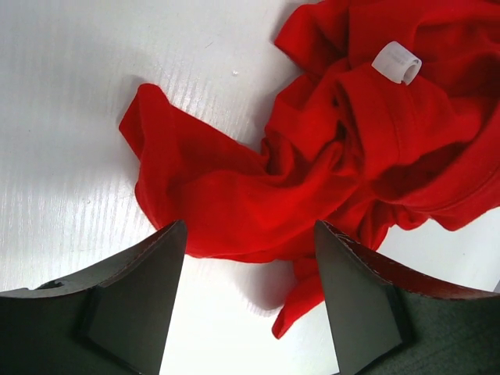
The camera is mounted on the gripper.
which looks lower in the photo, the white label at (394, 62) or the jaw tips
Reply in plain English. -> The jaw tips are lower in the photo.
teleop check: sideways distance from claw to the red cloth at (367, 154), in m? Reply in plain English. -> Measured left/right from the fingertips, the red cloth at (367, 154) sits 0.067 m to the right.
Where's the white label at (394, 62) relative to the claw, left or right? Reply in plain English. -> To center on the white label at (394, 62), the arm must translate right.
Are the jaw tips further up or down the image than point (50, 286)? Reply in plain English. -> The jaw tips are further up in the image.
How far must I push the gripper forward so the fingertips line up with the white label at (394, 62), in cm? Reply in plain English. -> The gripper's remaining advance to be level with the white label at (394, 62) is 6.6 cm.
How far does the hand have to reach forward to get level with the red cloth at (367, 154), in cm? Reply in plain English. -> Ignoring sideways offset, the red cloth at (367, 154) is ahead of the fingertips along the tool axis by 4.5 cm.
